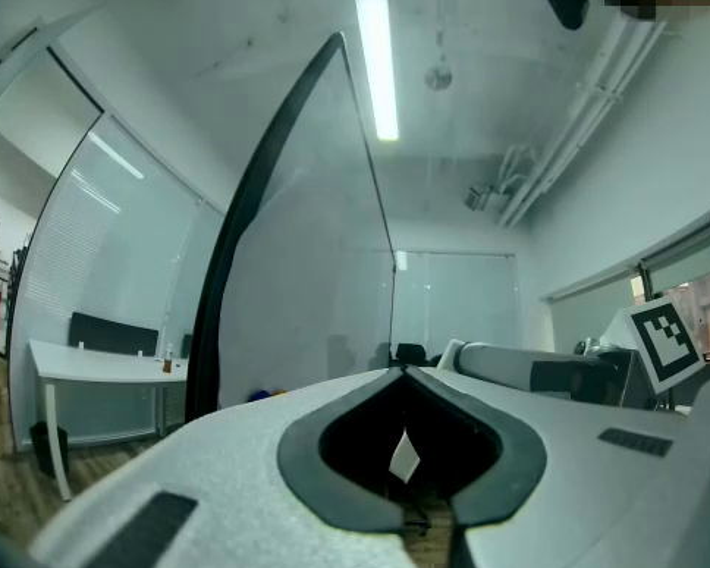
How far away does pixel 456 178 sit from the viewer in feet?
9.319

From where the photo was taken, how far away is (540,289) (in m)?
2.273

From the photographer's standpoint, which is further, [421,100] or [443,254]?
[443,254]

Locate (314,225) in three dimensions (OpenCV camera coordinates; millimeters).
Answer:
(-54, -76, 288)

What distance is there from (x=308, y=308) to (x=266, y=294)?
0.093 meters

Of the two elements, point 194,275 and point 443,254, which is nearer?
point 194,275

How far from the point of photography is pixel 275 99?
6.852 ft

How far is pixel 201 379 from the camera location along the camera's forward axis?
0.141 metres

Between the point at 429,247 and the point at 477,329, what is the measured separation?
4.002 feet

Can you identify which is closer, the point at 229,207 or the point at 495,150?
the point at 229,207

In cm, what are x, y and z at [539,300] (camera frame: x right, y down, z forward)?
(231.8, 26.6, 226.3)

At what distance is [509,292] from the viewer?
2.398 meters

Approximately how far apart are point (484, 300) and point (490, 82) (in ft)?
8.086

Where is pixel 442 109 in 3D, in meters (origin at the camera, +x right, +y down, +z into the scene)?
(0.897, -1.921, 1.877)

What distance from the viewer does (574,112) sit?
0.849 meters

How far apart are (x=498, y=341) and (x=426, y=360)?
929mm

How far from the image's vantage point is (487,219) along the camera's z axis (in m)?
2.695

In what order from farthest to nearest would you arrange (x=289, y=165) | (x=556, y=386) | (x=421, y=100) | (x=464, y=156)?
(x=464, y=156) → (x=421, y=100) → (x=289, y=165) → (x=556, y=386)

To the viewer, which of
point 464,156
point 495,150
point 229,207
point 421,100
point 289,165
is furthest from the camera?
point 464,156

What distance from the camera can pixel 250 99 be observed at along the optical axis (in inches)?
82.74

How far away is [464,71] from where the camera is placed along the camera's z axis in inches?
54.53

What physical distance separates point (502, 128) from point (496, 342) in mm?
2596

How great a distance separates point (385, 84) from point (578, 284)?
2600 millimetres
